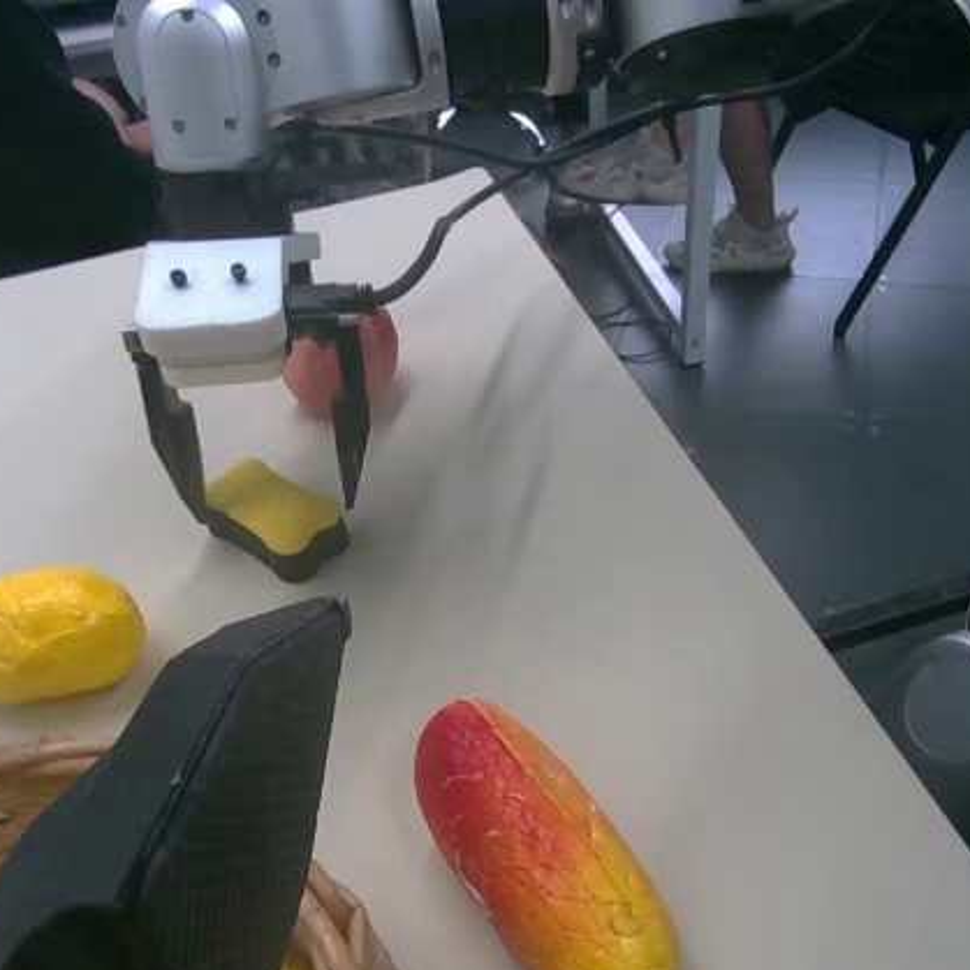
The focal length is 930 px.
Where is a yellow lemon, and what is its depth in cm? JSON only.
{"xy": [56, 630], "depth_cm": 35.7}
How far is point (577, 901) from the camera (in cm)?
25.2
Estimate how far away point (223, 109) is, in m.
0.313
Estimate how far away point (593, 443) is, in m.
0.472
